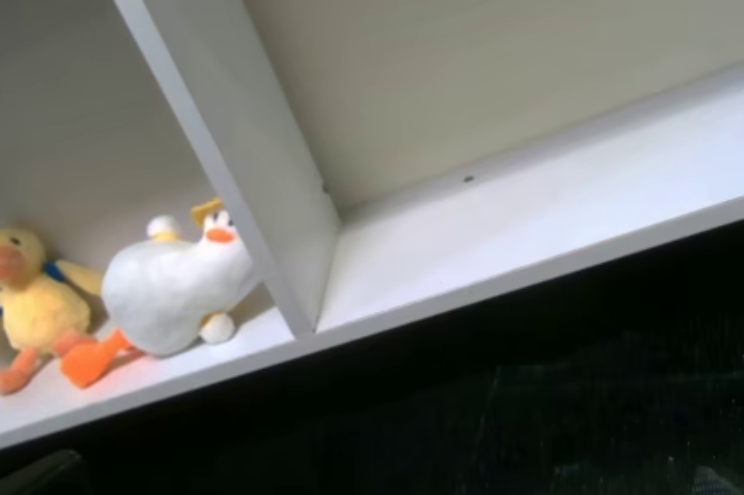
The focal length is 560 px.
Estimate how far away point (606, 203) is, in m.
0.32
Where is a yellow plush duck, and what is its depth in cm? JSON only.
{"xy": [36, 301], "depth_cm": 44.6}
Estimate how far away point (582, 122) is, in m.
0.45
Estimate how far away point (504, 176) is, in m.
0.42
